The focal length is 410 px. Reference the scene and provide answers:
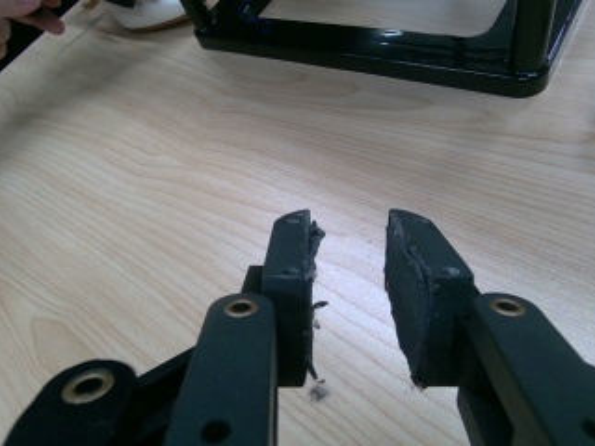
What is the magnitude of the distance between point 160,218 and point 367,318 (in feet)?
0.48

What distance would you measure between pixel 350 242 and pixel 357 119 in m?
0.08

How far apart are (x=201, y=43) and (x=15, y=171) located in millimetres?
187

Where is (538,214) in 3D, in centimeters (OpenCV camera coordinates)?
(10.7, -0.4, 17.4)

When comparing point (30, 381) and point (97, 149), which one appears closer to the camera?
point (30, 381)

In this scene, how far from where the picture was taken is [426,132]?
21.8cm

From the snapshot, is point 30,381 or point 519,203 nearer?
point 519,203

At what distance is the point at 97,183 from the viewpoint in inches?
11.72

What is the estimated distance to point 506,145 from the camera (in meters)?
0.20

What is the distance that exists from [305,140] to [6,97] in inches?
14.13

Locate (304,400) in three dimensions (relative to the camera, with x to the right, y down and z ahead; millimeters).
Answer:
(3, 75, 171)

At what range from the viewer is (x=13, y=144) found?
14.56 inches

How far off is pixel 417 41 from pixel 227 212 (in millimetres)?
154

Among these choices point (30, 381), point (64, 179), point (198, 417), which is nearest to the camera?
point (198, 417)

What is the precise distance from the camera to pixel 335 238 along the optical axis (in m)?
0.20

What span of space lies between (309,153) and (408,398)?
0.470ft

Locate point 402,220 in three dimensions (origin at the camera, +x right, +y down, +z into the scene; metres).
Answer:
(0.025, -0.001, 0.097)

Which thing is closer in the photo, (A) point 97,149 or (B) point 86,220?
(B) point 86,220

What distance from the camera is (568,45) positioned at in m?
0.22

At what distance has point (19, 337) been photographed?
9.74 inches

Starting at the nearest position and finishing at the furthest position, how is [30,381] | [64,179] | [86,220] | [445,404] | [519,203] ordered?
[445,404]
[519,203]
[30,381]
[86,220]
[64,179]

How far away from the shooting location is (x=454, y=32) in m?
0.25

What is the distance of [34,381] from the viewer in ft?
0.74
